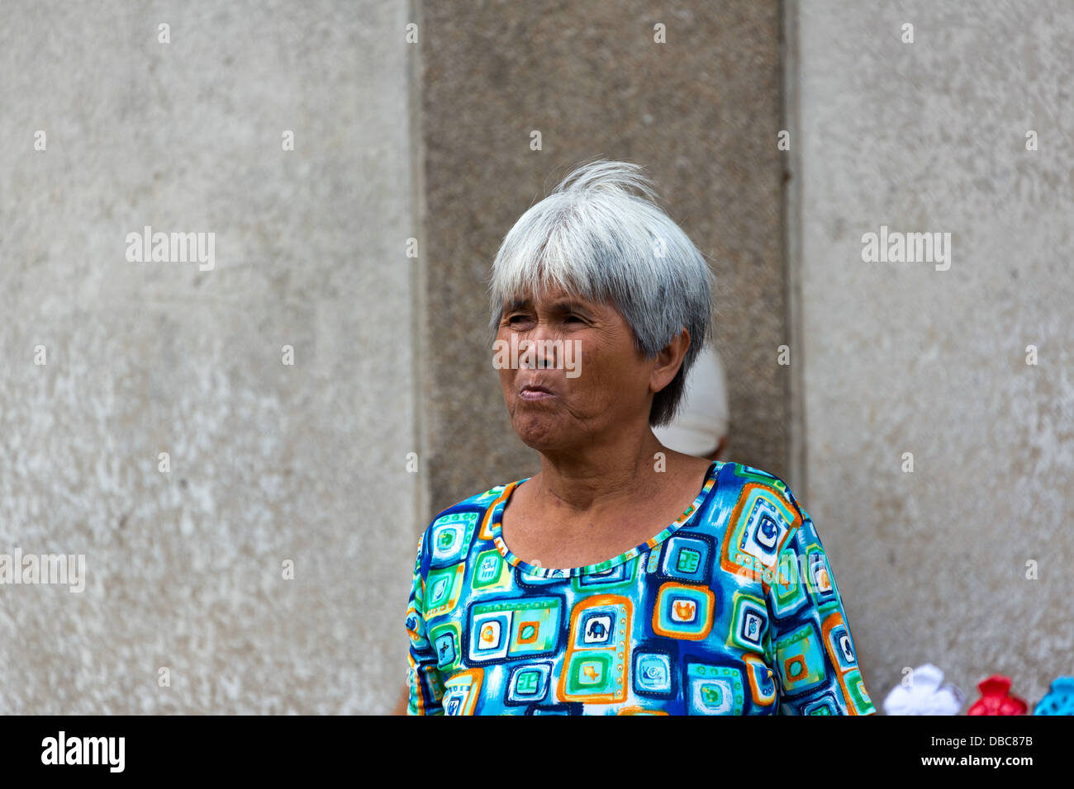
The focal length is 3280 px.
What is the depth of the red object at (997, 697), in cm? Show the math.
Endpoints: (968, 710), (1028, 710)
Actual size ≈ 5.7 cm
Size in the image = 1028 - 968 = 60 px
Depth = focal length * actual size / size in the image = 3280 * 5.7 / 60 = 311.6 cm
